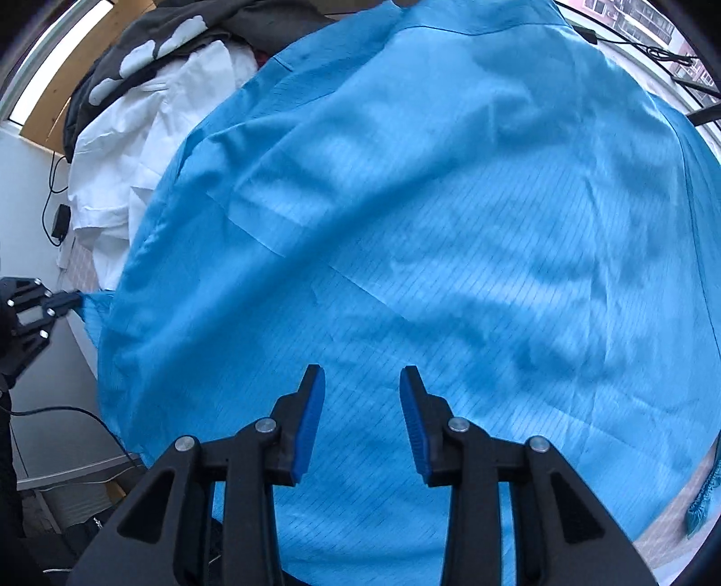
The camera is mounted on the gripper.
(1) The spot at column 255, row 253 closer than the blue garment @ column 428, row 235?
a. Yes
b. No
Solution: b. No
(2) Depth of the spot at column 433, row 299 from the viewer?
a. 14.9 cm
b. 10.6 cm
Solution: a. 14.9 cm
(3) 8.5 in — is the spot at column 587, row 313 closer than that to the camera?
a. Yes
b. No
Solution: a. Yes
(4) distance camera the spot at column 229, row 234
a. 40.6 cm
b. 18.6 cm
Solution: b. 18.6 cm
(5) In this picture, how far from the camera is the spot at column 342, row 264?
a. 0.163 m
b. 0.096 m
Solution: a. 0.163 m
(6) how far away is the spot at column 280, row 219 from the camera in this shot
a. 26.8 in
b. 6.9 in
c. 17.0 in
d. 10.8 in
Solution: b. 6.9 in
